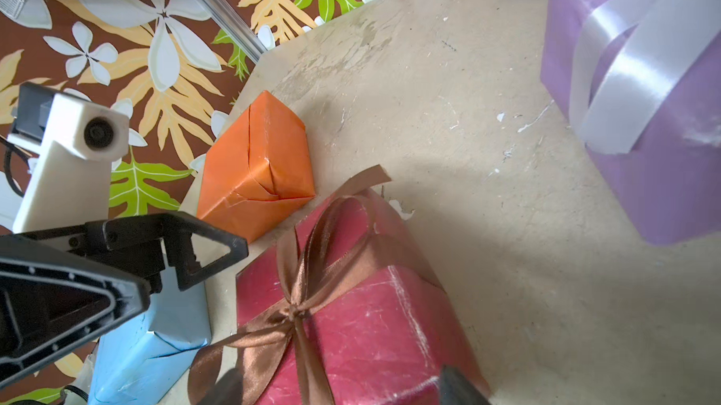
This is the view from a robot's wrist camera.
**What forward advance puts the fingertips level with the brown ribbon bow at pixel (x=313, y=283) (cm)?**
7.1 cm

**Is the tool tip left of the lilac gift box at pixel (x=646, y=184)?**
yes

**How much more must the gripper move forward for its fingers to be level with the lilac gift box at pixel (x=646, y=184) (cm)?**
5.1 cm

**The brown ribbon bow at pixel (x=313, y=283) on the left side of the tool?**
yes

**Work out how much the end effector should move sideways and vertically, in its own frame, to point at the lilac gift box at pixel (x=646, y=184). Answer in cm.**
13.4 cm right, then 5.3 cm up

